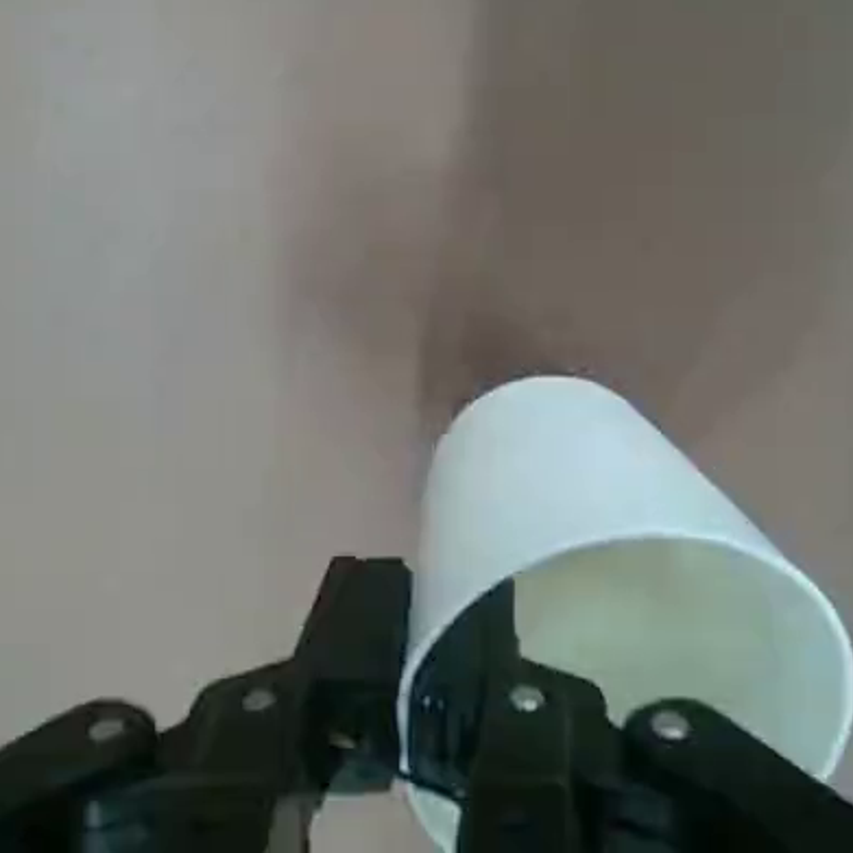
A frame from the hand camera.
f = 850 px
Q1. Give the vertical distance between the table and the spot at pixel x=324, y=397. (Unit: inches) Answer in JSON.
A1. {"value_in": 0.0}

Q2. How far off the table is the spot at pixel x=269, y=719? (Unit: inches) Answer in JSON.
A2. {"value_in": 4.7}

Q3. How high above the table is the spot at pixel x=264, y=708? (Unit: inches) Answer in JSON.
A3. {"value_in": 4.6}

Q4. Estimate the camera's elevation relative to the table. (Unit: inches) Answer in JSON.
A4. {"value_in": 7.6}

